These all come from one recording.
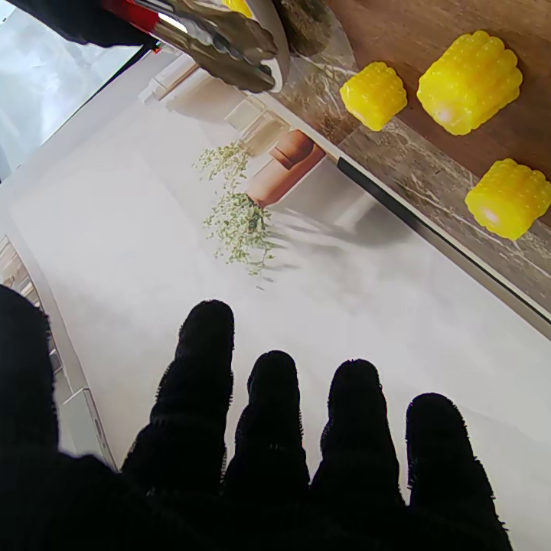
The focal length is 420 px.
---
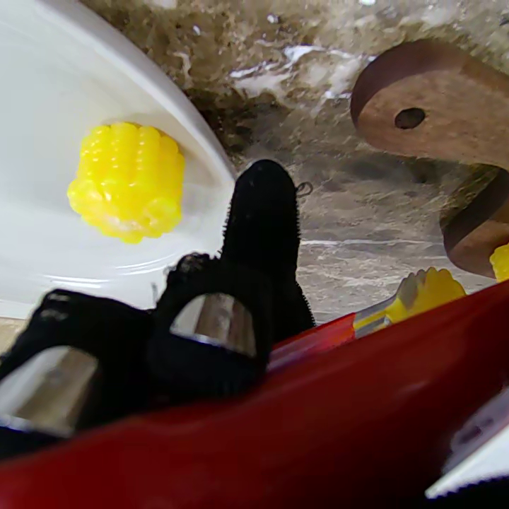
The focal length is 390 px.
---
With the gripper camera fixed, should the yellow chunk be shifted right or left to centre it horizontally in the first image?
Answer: left
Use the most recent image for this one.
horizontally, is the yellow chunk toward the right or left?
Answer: left
